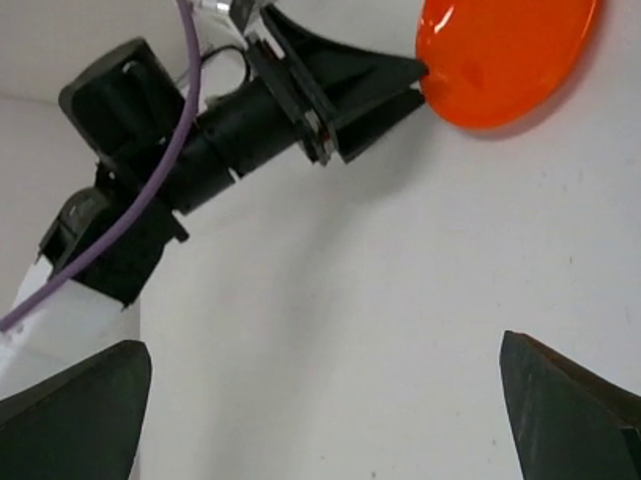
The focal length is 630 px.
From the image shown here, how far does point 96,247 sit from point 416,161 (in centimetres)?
24.3

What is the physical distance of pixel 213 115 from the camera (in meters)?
0.435

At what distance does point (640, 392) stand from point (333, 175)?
0.330m

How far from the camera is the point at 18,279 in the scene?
0.909m

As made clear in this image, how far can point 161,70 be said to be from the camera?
1.354 ft

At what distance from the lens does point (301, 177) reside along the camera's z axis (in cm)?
61.9

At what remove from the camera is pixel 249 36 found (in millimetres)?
444

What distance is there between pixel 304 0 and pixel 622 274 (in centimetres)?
44.3

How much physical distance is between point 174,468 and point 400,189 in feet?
1.707

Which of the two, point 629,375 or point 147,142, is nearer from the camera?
point 629,375

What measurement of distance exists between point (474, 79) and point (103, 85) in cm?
24.8

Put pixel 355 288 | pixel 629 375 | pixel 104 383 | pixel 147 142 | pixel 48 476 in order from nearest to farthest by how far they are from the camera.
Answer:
pixel 48 476 → pixel 104 383 → pixel 629 375 → pixel 147 142 → pixel 355 288

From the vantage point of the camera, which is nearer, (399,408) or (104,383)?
(104,383)

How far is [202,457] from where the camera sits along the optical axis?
73.8 cm

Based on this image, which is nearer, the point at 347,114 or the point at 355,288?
the point at 347,114

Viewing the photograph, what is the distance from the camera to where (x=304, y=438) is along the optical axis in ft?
1.878

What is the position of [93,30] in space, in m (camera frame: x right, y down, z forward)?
(-0.291, -0.269, 0.821)

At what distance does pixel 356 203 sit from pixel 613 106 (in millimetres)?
237

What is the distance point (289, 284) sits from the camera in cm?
62.0

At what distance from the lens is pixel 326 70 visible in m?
0.427

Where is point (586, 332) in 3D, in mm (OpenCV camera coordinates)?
(156, 54, 355)

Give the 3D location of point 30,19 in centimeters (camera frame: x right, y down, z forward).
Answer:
(-35.8, -27.3, 79.4)

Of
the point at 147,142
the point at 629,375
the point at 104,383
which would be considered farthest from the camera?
the point at 147,142
